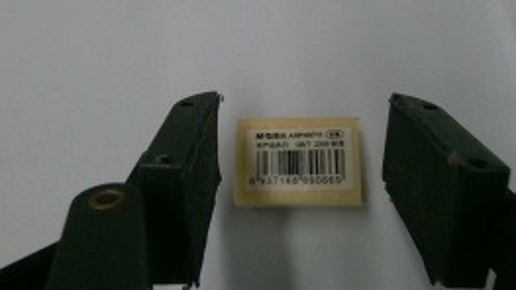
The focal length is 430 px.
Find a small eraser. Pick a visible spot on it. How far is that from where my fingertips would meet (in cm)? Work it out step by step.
Where the fingertips would meet: at (294, 118), depth ≈ 11.2 cm
Small eraser: at (297, 161), depth ≈ 11.0 cm
Forward = object depth - fingertip depth = 11.0 - 11.2 = -0.2 cm
Right of the fingertips ≈ 0.1 cm
Down from the fingertips ≈ 1.1 cm
Total distance = sqrt(forward^2 + right^2 + down^2) = sqrt((-0.2)^2 + 0.1^2 + 1.1^2) = 1.1 cm
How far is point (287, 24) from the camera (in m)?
0.138
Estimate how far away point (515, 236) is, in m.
0.063
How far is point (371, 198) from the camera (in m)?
0.118
